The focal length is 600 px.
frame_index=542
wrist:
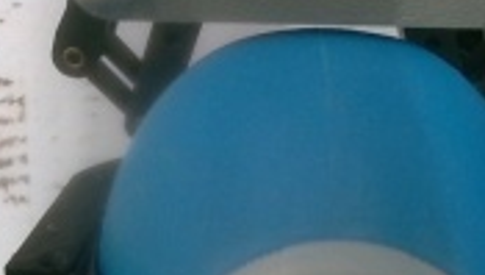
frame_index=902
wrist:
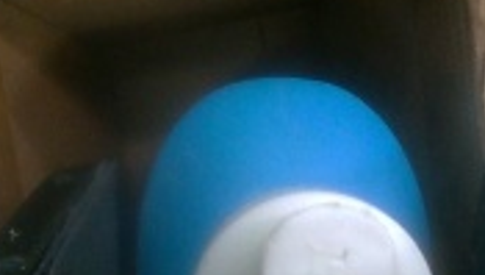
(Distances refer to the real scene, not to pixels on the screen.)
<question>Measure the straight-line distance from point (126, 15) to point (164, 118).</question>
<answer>83 millimeters</answer>
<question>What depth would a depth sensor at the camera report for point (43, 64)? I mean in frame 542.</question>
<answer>330 millimeters</answer>
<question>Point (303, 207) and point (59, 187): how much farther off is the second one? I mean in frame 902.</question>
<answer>26 millimeters</answer>
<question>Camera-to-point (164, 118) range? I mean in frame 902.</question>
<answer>261 millimeters</answer>
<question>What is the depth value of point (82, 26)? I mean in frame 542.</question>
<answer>130 millimeters</answer>
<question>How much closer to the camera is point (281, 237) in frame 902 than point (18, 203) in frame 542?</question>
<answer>279 millimeters</answer>
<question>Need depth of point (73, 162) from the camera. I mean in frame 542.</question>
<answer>335 millimeters</answer>
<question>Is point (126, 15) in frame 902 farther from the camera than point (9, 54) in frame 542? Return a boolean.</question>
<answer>False</answer>
